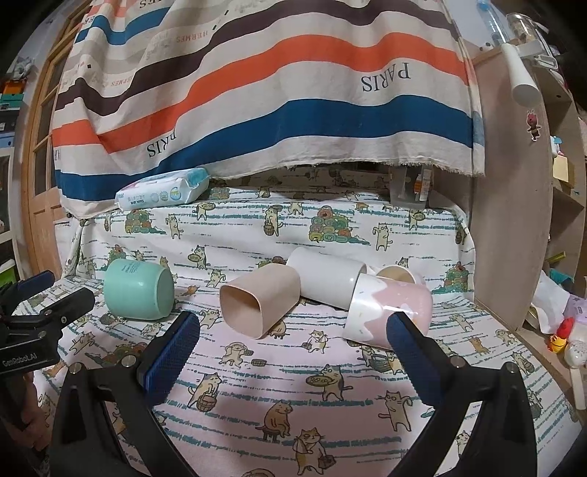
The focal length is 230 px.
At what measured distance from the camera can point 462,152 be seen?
288 millimetres

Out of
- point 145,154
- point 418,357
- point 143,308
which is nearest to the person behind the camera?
point 418,357

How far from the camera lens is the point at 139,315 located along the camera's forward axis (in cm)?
25.5

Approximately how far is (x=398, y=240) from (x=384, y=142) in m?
0.185

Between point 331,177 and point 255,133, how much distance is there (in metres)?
0.220

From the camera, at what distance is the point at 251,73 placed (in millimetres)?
331

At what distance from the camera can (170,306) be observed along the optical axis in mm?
296

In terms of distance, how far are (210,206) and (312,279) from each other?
226 mm

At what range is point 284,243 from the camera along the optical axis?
40.3 cm

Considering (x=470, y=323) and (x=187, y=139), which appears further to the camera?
(x=187, y=139)

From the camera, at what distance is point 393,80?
0.277 meters

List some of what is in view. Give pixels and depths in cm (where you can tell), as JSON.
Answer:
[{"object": "pink-and-white cup", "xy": [387, 310]}, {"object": "white cup", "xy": [325, 281], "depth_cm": 32.2}, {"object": "beige square cup", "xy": [261, 300], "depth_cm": 25.6}]

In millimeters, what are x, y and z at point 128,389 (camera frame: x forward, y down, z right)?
(48, 46, -54)

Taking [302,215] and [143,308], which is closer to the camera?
[143,308]

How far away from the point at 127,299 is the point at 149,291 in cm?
4.0

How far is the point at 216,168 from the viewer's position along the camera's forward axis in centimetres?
45.1

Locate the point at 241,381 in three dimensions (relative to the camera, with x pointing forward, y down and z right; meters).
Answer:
(0.196, 0.136, -0.053)

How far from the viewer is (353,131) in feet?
1.175
